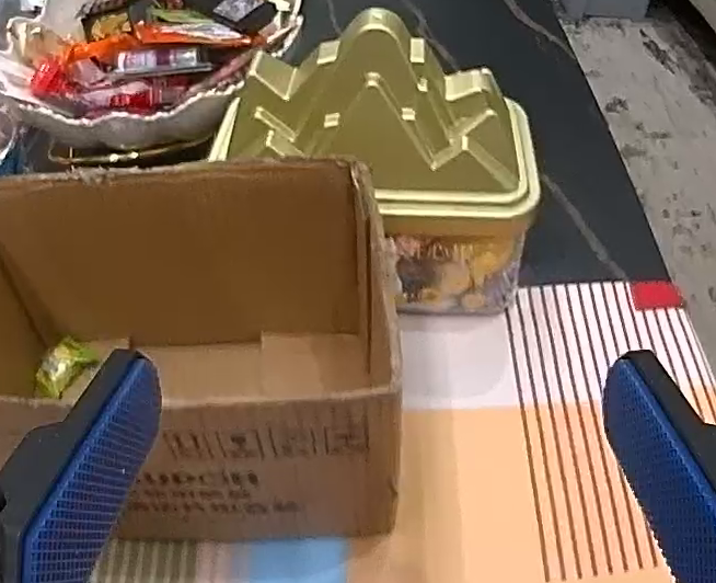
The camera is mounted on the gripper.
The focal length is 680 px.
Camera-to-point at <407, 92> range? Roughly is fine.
37 cm
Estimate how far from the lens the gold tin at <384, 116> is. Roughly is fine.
37 cm
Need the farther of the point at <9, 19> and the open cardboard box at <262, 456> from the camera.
the point at <9, 19>
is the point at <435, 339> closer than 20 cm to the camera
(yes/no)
no
